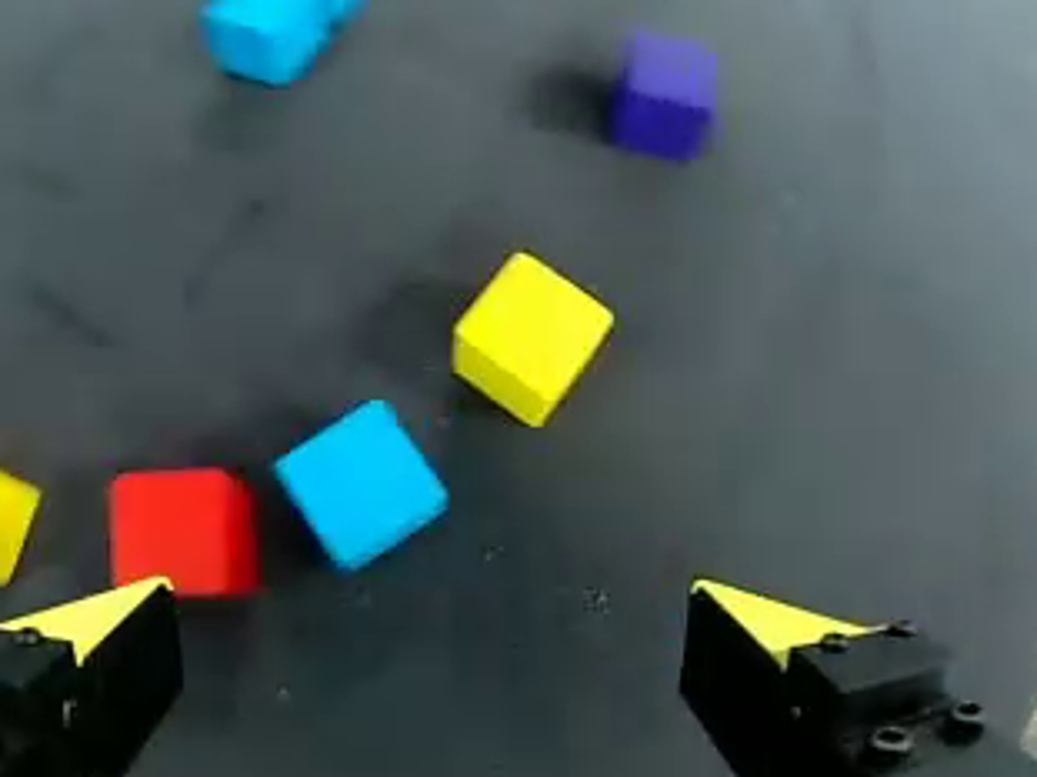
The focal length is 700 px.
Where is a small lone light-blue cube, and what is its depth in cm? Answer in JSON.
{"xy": [358, 478], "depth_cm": 16.3}
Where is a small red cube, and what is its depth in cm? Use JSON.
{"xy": [185, 528], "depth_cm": 15.9}
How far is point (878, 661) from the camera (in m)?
0.062
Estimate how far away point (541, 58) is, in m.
0.252
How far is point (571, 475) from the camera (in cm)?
19.1
